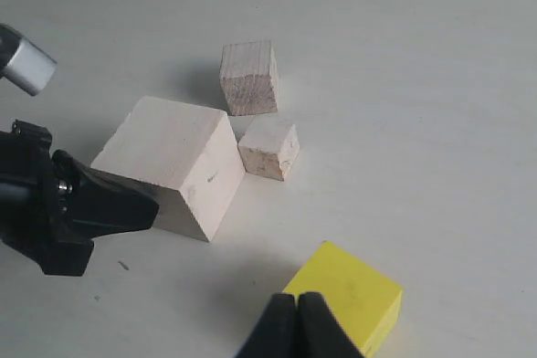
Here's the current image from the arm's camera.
Which object is farther from the gripper's fingertips in 3D space, the yellow cube seen at (363,300) or the smallest pale wooden cube seen at (268,146)?
1: the smallest pale wooden cube
2: the yellow cube
1
Which is it in the photo: is the smallest pale wooden cube seen at (268,146) to the left or to the right of the small wooden cube seen at (175,148)?
1: right
2: left
1
In the image, going from the small wooden cube seen at (175,148) to the yellow cube seen at (363,300), is the direction up or down?
1: down
2: up
1
